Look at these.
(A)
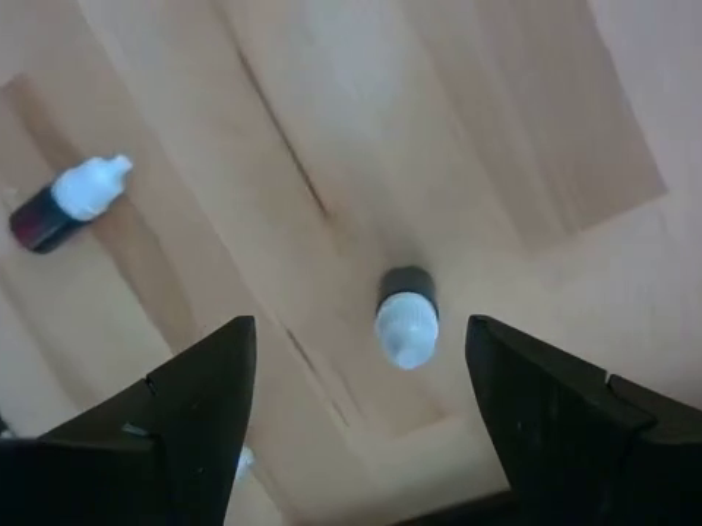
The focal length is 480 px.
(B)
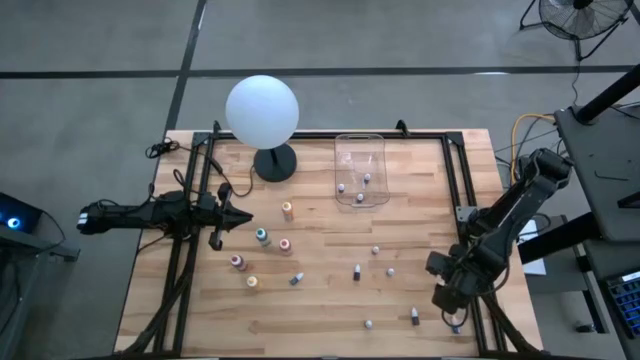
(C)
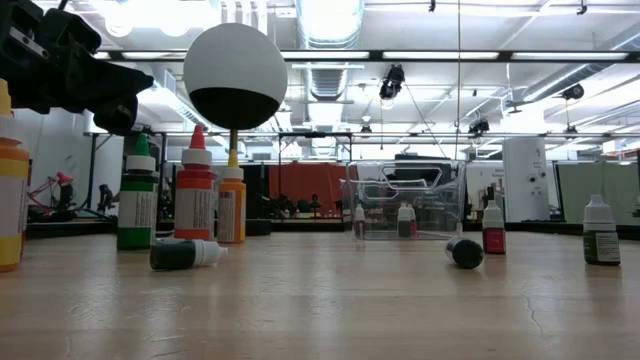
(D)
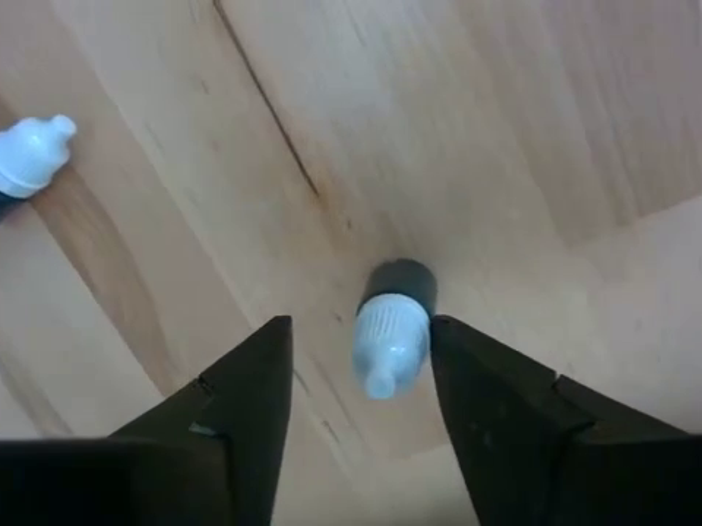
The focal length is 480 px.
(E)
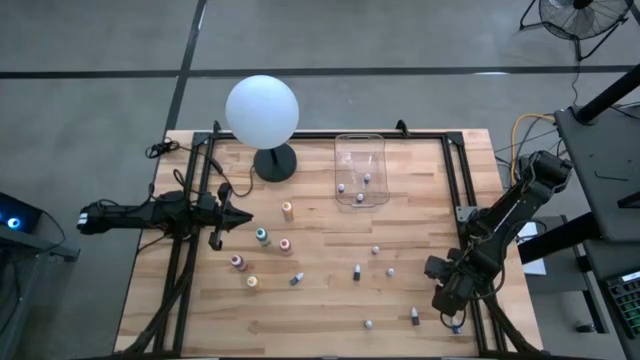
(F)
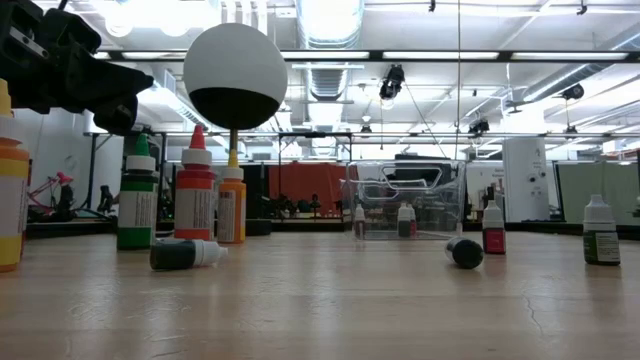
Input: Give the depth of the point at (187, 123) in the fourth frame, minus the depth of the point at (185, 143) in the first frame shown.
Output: -3.2 cm
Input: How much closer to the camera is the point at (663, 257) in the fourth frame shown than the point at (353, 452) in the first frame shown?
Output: 6.5 cm
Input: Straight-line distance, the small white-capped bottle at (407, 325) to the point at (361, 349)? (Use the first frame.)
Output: 4.2 cm
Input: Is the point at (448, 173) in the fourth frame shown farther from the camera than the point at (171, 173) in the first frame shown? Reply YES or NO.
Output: NO
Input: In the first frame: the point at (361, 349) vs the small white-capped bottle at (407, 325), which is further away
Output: the point at (361, 349)
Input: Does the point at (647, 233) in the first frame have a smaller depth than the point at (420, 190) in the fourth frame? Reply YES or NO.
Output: NO
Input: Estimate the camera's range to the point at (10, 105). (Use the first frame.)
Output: 16.3 cm
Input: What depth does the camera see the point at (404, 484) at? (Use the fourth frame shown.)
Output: 15.9 cm
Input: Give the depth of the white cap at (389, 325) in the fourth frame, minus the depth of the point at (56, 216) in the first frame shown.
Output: -4.9 cm
